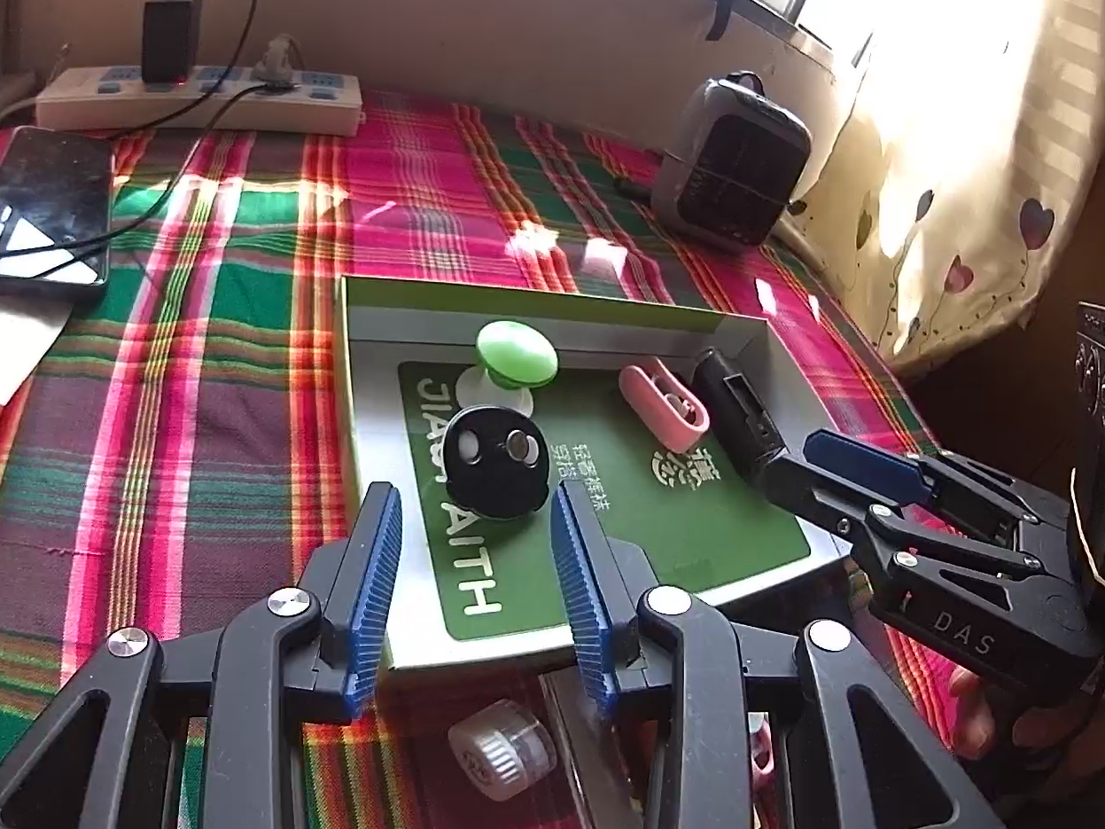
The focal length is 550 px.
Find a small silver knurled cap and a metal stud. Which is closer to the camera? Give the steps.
Small silver knurled cap: at (501, 745), depth ≈ 11.5 cm
Metal stud: at (498, 460), depth ≈ 18.9 cm
Depths: 11.5 < 18.9
Closer: small silver knurled cap
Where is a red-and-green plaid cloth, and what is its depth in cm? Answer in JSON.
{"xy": [162, 464], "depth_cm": 16.8}
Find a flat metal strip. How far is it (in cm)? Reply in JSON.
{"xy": [592, 774], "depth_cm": 12.7}
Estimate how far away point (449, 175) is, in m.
0.376
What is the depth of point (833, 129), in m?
0.517
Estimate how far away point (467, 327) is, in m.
0.240
